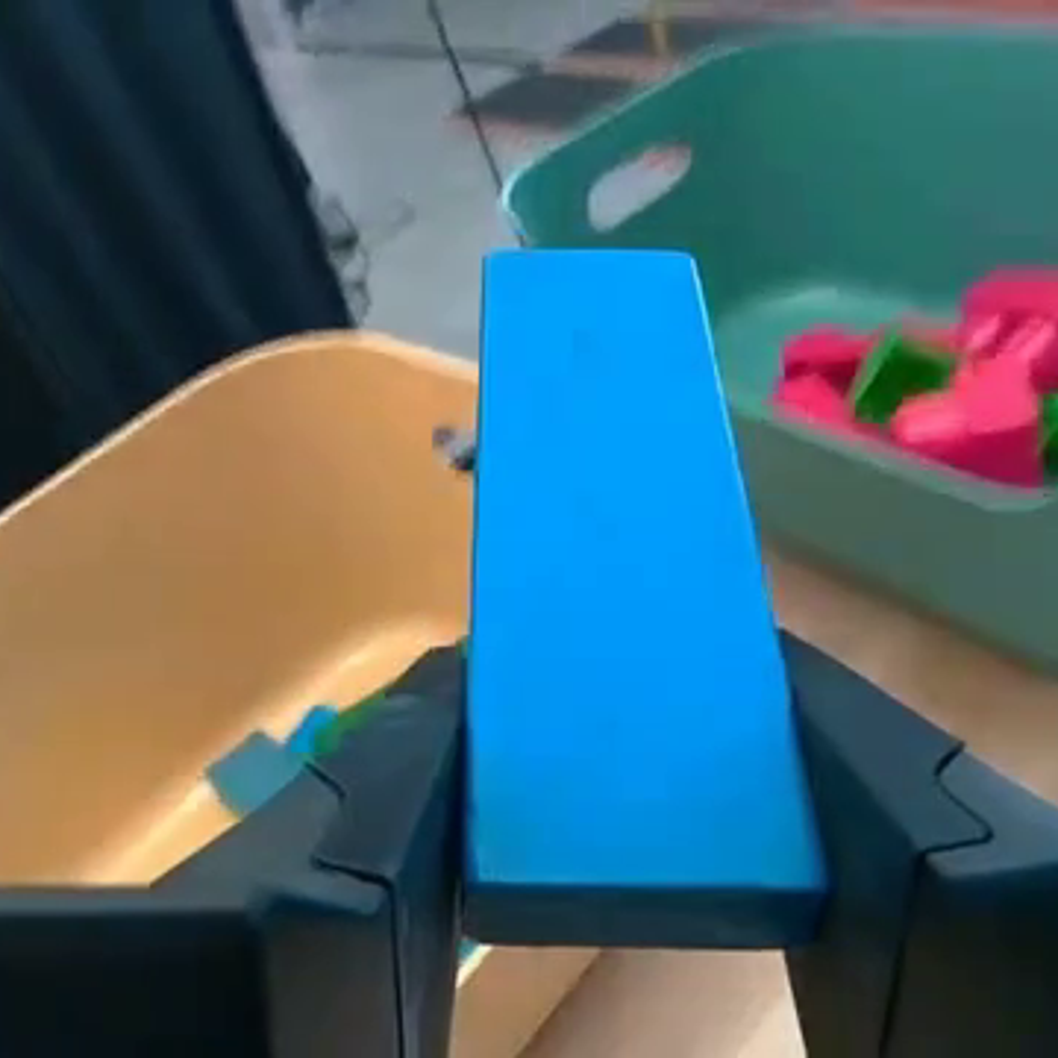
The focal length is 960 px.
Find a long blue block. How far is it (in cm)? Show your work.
Pixel: (627, 592)
Endpoints: (471, 599), (765, 599)
Apparent size = 765 - 471 = 294 px
Real size ~ 2.8 cm
Distance from the camera = focal length * real size / apparent size = 960 * 2.8 / 294 = 9.1 cm
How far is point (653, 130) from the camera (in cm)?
39.4
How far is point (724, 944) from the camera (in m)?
0.08
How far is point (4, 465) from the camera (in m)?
1.25
